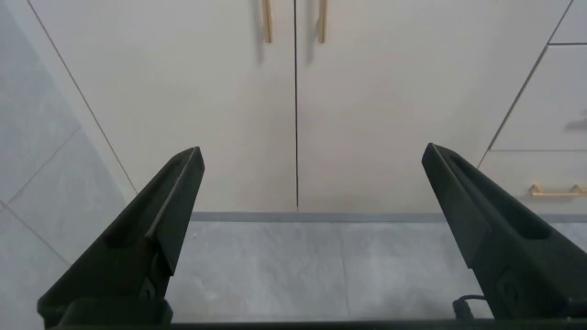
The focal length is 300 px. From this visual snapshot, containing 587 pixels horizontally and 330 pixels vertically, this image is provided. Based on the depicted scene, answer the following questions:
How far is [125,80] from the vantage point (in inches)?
21.20

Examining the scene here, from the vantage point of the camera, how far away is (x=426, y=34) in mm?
467

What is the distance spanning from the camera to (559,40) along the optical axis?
470 millimetres

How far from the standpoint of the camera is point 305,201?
764mm

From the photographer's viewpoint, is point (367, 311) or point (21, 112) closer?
point (21, 112)

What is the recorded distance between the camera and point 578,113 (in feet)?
1.835

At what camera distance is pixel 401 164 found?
66.7 cm

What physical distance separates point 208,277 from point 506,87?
781mm

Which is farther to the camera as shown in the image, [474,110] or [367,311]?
[367,311]

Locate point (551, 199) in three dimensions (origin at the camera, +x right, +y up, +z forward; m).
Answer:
(0.637, -0.080, 0.723)

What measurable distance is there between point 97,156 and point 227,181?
0.288 metres

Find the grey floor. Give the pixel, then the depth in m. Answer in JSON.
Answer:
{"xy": [312, 266], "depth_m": 0.791}

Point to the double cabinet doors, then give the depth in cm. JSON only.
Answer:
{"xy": [385, 101], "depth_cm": 55.5}

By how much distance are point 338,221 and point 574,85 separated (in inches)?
23.29

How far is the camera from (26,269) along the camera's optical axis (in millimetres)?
499

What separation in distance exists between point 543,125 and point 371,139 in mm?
332

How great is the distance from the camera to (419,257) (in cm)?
79.8

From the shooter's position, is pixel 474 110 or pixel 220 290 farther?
pixel 220 290

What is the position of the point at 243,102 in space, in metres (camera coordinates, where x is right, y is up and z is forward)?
(-0.092, 0.122, 0.563)
